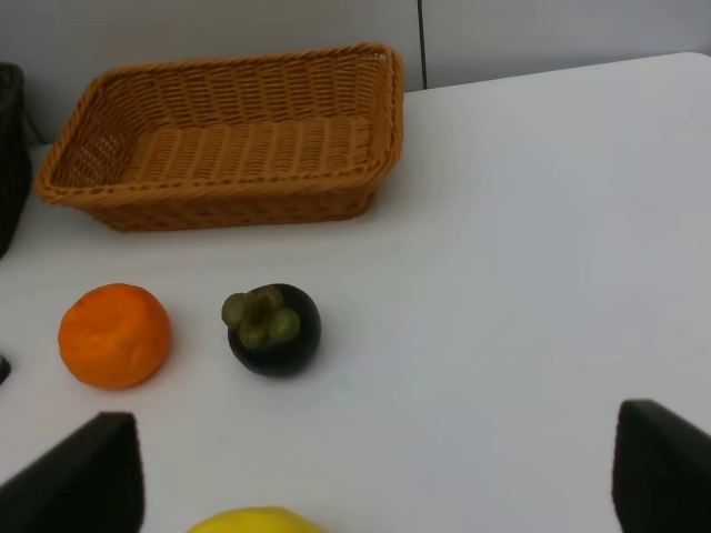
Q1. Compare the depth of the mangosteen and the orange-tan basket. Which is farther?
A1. orange-tan basket

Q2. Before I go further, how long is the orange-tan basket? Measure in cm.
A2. 29.2

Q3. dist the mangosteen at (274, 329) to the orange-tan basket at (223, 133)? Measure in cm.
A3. 31.5

